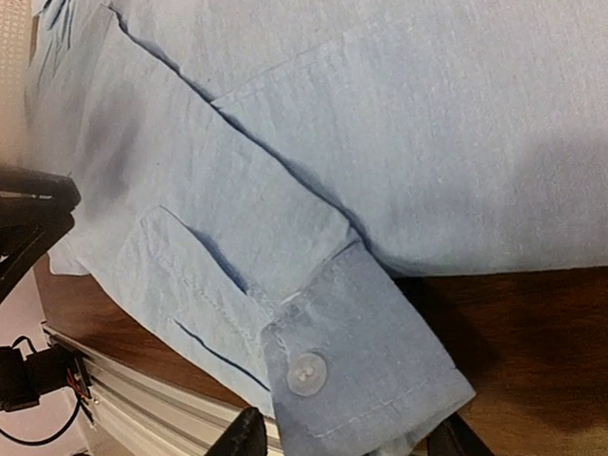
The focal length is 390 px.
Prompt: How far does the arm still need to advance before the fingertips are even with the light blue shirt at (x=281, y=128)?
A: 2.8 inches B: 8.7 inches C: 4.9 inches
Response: A

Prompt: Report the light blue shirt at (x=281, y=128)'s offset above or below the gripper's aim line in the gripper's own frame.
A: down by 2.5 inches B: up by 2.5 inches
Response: B

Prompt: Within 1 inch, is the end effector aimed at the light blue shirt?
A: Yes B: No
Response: B

